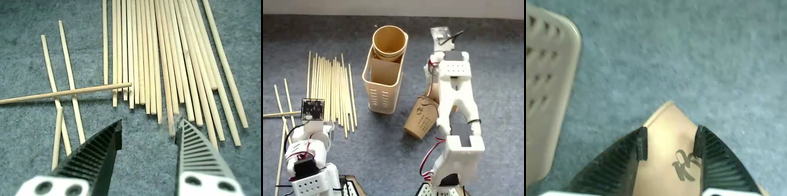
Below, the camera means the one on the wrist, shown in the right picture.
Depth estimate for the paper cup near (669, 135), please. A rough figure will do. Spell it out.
One hundred fifty millimetres
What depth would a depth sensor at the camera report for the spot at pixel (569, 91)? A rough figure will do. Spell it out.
One hundred seventy-nine millimetres
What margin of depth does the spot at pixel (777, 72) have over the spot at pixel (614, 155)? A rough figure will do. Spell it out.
Eighty-two millimetres
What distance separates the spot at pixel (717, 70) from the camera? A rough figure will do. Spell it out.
One hundred eighty millimetres
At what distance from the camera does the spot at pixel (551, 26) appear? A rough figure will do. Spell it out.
One hundred thirty-five millimetres
